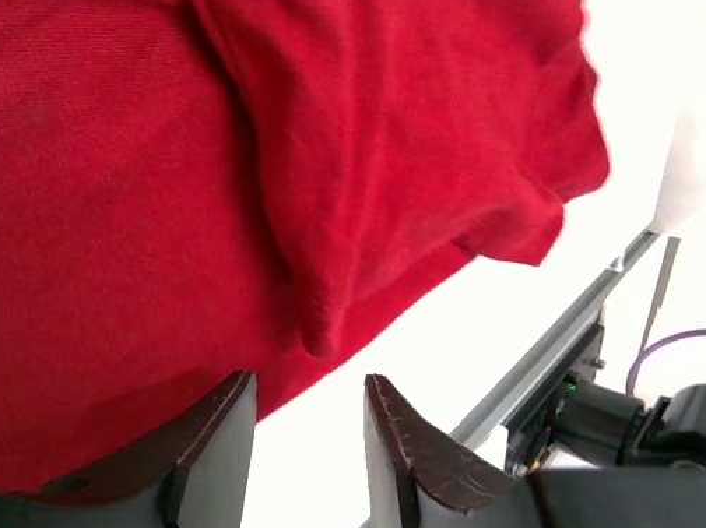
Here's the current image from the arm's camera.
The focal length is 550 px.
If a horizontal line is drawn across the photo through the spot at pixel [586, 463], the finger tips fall above it.
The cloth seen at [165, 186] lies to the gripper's left.
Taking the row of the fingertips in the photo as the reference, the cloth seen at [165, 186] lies above it.
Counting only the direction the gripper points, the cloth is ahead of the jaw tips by 2.7 cm.
